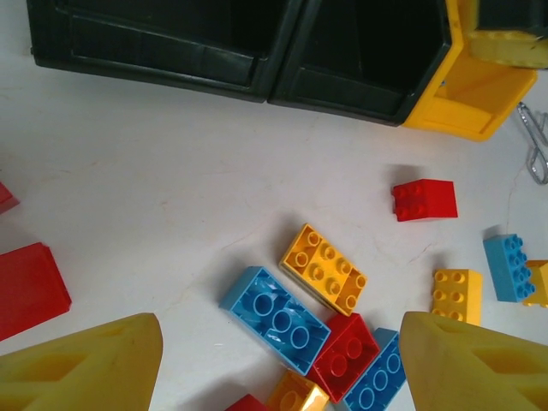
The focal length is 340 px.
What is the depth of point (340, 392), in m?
0.208
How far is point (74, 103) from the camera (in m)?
0.182
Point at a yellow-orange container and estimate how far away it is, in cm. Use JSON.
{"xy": [473, 94], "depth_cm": 32.0}
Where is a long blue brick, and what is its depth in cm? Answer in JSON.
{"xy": [381, 381], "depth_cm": 22.8}
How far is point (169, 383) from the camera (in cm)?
18.3
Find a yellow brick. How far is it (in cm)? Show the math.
Location: (311, 260)
Opposite edges: (310, 290), (340, 253)
Size in pixels = sqrt((340 - 310)^2 + (290 - 253)^2) = 48 px
Real size ≈ 3.3 cm
Distance from the camera = focal length * real size / size in pixels = 340 * 3.3 / 48 = 23.4 cm
